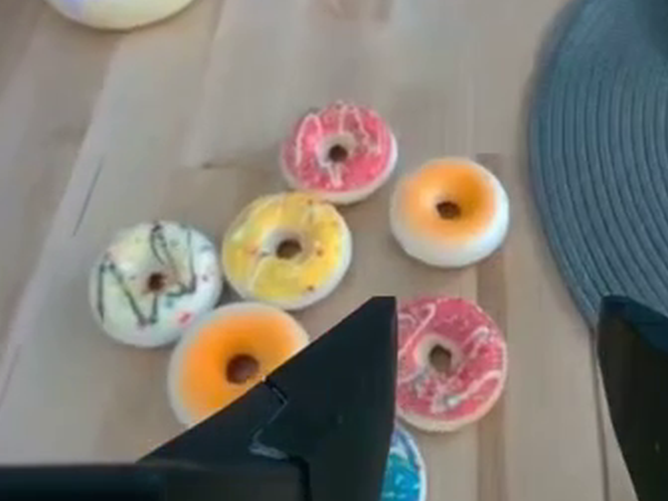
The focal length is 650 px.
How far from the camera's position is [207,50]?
0.331 m

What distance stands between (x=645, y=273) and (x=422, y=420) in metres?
0.109

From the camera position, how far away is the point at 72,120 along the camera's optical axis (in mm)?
319

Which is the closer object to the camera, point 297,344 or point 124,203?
point 297,344

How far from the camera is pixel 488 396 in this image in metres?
0.219

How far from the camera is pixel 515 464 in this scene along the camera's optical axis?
22.3 cm

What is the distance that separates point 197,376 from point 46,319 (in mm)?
76

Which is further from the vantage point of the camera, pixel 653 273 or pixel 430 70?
pixel 430 70

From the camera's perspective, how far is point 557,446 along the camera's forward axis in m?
0.223

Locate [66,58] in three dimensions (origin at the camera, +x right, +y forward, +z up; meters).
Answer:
(-0.128, 0.338, 0.094)

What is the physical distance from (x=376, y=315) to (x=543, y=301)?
16.7 centimetres

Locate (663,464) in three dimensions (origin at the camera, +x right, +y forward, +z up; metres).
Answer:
(0.044, 0.083, -0.029)

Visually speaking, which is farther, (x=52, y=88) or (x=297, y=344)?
(x=52, y=88)

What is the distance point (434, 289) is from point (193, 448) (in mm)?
200

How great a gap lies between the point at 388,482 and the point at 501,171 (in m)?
0.140

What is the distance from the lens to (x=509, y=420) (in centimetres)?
23.0

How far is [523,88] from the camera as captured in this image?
298mm

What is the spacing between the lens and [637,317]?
94 mm

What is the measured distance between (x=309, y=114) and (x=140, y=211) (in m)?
0.082

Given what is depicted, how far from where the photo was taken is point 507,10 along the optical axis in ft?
1.057

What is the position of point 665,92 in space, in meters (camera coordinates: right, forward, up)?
(0.157, 0.284, 0.075)
